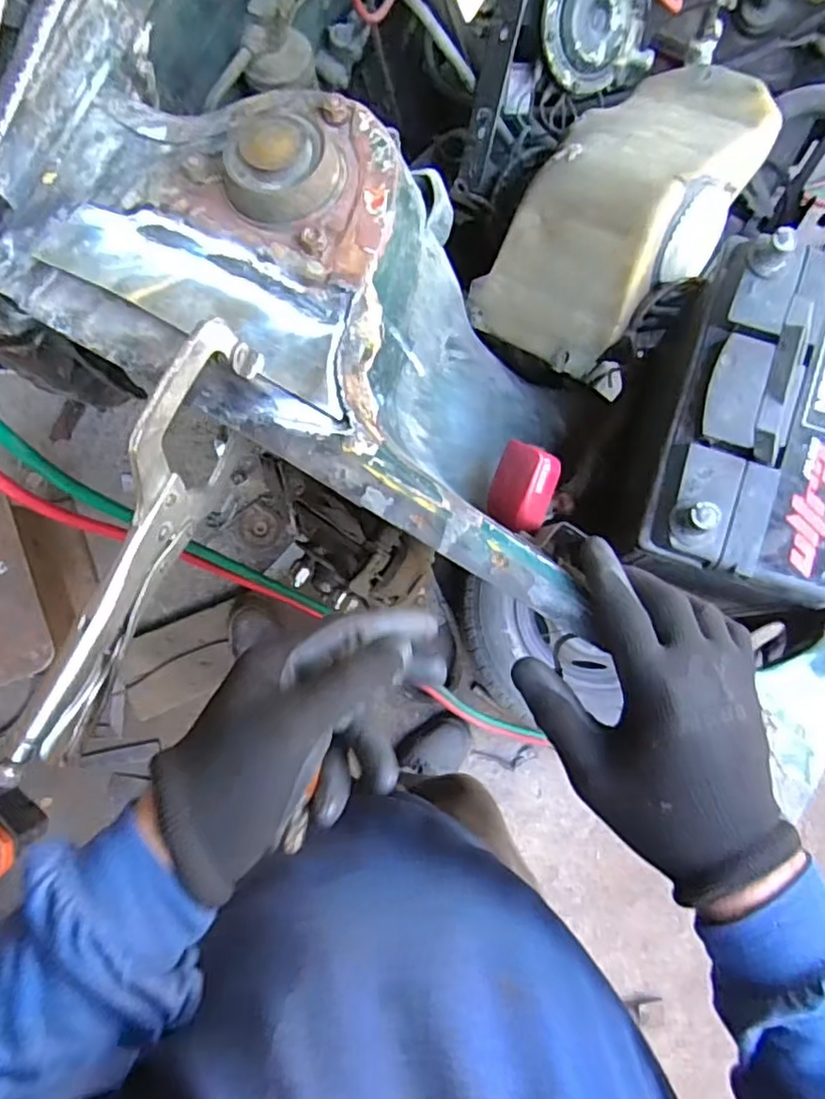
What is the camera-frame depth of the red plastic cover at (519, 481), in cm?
47.5
